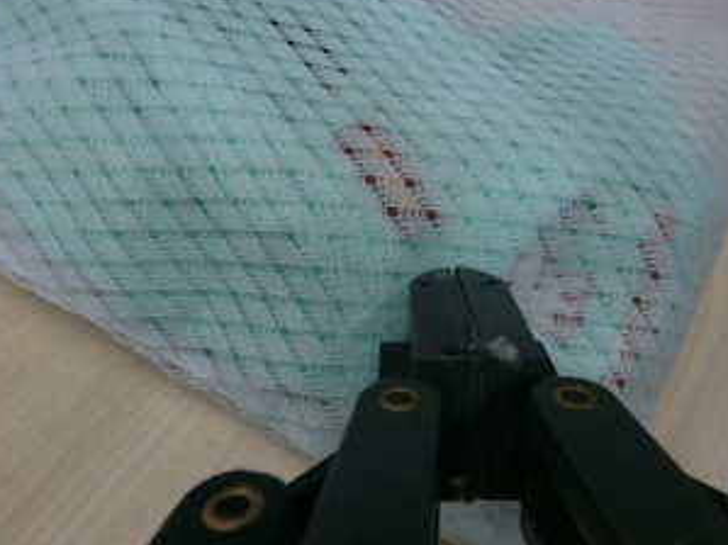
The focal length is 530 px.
Query: How far does the mint-green garment at column 164, row 166 lie from the point of view of this shot?
(A) 5.1 in (B) 2.2 in (C) 3.3 in (D) 1.4 in
Result: A
Query: Distance of the spot at pixel column 724, row 363 from the lens?
(A) 2.6 in (B) 4.5 in (C) 1.5 in (D) 0.8 in
Result: B
Query: Looking at this photo, what's the depth of the spot at pixel column 81, row 322?
(A) 8.0 in (B) 3.0 in (C) 4.9 in (D) 13.0 in
Result: C
Query: Can you estimate how far the spot at pixel column 451, row 173 is from the spot at pixel column 74, row 383?
(A) 2.7 in (B) 8.1 in (C) 5.6 in (D) 3.9 in
Result: D
Query: Find the distance between the spot at pixel column 193, row 159 and the camera.
(A) 5.1 in (B) 12.8 in (C) 8.0 in (D) 20.3 in
Result: A
